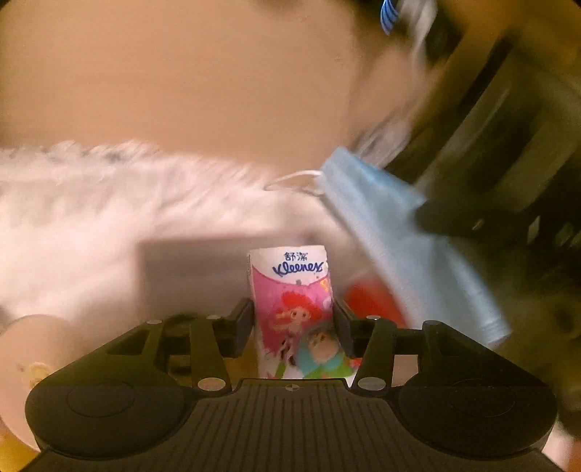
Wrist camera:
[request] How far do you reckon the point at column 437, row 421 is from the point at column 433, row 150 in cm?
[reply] approximately 34.8 cm
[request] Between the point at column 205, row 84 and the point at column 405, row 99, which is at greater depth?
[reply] the point at column 405, row 99
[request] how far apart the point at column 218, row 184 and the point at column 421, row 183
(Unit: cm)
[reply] approximately 26.8 cm
